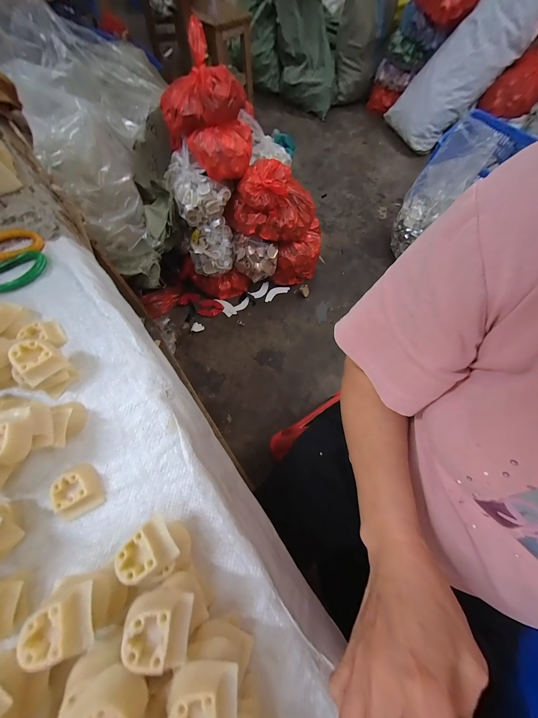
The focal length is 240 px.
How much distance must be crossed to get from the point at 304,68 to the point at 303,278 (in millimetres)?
1608

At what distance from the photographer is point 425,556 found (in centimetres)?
18.3

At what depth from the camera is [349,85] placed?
66.03 inches

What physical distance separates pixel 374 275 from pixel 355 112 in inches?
58.38

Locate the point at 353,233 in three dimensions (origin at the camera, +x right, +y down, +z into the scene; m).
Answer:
(0.477, -0.709, 1.377)

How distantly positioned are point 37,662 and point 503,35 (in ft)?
9.069

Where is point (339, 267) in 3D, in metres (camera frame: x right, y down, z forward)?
(0.371, -0.479, 1.280)

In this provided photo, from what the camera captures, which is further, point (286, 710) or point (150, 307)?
point (150, 307)

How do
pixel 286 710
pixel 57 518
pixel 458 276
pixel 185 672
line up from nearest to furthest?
pixel 458 276, pixel 185 672, pixel 286 710, pixel 57 518

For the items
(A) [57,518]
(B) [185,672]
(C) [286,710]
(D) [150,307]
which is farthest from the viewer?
(D) [150,307]

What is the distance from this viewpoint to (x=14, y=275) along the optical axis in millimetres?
325

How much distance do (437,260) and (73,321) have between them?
38.6 centimetres

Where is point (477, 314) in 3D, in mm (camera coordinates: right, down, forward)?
(122, -26, 143)

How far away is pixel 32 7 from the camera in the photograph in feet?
2.069

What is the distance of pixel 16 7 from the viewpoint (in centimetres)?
62.7

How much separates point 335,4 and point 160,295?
2376 millimetres

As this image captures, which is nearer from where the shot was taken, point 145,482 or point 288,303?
point 145,482

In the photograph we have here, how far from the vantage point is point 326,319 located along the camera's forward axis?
1.133m

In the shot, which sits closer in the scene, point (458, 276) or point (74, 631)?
point (458, 276)

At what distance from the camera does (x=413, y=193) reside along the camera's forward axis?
120.6 centimetres

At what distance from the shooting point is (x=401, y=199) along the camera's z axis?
1.479 meters

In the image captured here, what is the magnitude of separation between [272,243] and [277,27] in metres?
1.578

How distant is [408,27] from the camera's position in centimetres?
149.4
